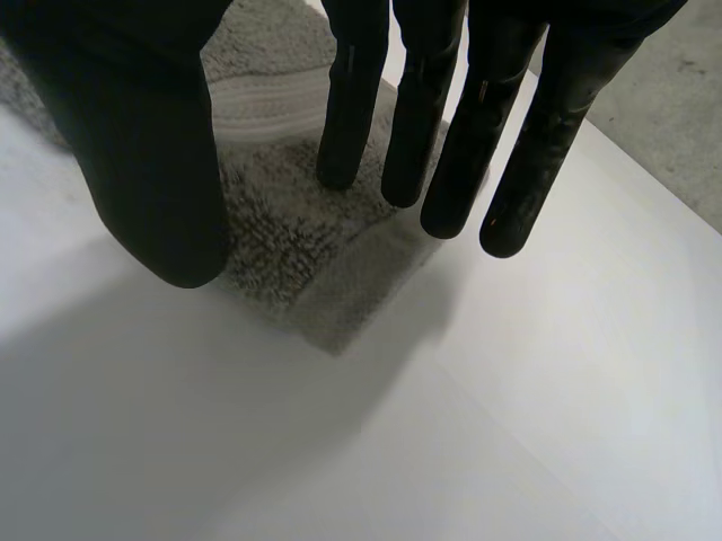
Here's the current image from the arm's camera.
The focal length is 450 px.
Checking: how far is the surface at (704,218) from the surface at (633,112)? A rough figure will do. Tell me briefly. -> Estimated: 16 cm.
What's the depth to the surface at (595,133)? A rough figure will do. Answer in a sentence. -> The surface at (595,133) sits about 54 cm away.
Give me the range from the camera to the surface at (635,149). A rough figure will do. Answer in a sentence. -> I'd say 56 cm.
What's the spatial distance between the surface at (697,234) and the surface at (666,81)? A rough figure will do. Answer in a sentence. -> I get 19 cm.
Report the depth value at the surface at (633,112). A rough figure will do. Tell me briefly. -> Looks like 55 cm.
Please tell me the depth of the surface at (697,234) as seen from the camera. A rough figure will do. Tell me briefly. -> Roughly 48 cm.
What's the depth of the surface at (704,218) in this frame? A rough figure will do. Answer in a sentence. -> I'd say 56 cm.
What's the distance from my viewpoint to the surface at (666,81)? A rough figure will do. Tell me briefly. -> Roughly 52 cm.
